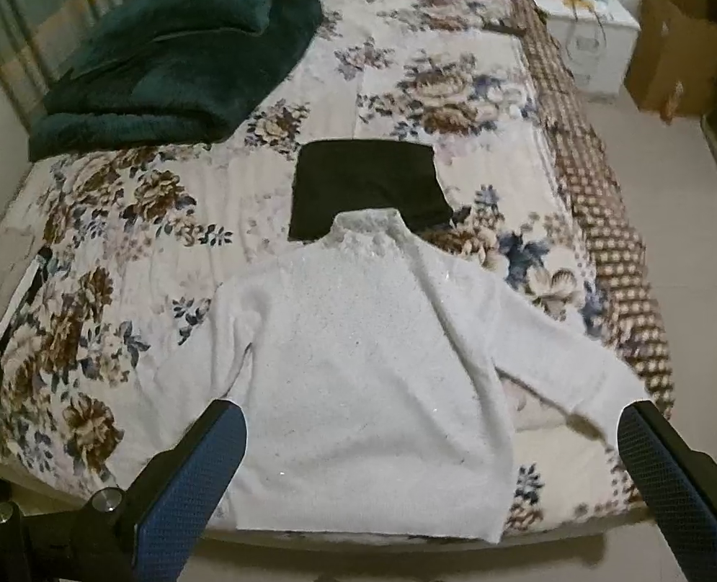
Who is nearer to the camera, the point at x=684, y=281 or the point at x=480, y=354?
point at x=480, y=354
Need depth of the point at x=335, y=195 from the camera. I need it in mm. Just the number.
868
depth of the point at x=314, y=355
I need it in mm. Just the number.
729
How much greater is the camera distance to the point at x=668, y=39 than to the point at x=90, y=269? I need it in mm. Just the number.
359
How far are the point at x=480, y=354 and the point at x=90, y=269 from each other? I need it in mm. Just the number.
860
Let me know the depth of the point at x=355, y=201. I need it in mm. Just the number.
855
